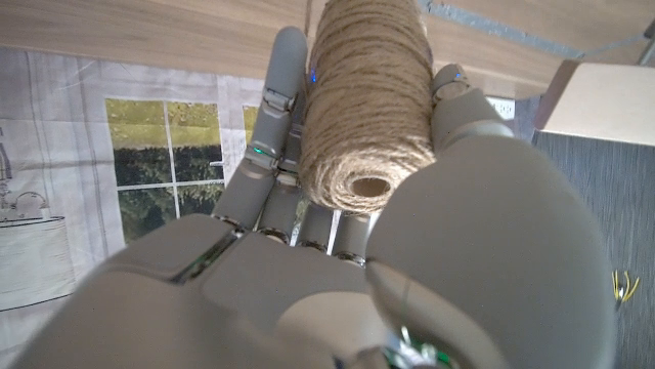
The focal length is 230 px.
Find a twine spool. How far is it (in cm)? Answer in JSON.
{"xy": [366, 147], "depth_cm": 8.2}
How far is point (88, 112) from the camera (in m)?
0.337
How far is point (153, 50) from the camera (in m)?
0.314
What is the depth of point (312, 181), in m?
0.097
